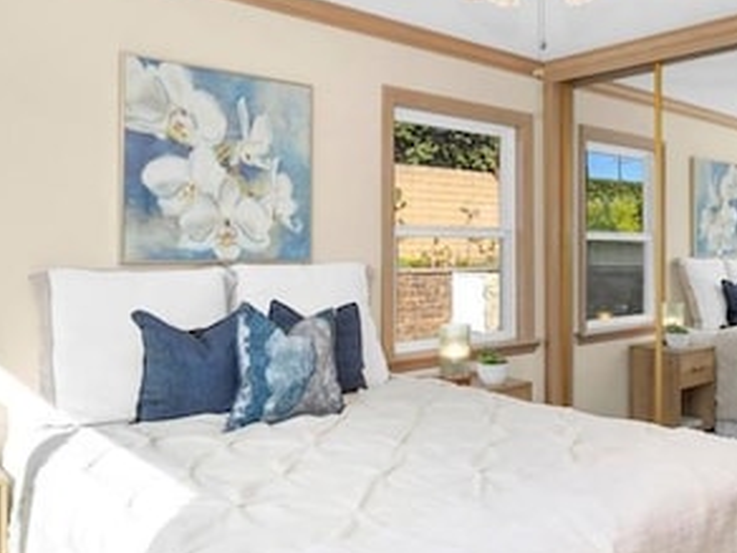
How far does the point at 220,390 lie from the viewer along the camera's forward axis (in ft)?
8.60

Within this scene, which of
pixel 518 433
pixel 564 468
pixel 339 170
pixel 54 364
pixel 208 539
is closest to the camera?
pixel 208 539

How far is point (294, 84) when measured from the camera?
11.2ft

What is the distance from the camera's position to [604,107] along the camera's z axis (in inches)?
165

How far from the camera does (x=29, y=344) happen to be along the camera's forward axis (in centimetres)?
283

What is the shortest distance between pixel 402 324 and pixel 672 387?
1527mm

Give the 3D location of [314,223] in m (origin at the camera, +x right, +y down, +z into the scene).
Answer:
(-0.22, -0.24, 3.48)

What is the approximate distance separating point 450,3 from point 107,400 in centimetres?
220

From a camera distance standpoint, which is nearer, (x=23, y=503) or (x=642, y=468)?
(x=642, y=468)

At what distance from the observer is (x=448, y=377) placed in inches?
148

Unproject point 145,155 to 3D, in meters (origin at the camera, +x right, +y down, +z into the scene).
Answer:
(-0.82, -0.47, 3.05)

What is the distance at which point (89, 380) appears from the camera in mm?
2623

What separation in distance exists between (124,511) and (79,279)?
1.18 metres

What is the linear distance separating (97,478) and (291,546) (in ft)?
2.55

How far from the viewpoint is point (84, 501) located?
6.38ft

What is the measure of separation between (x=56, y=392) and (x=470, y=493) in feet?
5.02

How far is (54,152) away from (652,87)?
2.88 m

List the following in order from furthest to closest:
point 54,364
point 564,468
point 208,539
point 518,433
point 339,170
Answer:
1. point 339,170
2. point 54,364
3. point 518,433
4. point 564,468
5. point 208,539

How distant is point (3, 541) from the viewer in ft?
7.67

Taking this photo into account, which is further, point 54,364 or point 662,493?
point 54,364

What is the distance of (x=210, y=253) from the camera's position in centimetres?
320

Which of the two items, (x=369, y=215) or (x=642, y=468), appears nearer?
(x=642, y=468)

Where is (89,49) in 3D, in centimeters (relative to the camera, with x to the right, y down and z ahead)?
(-98, -83, 295)
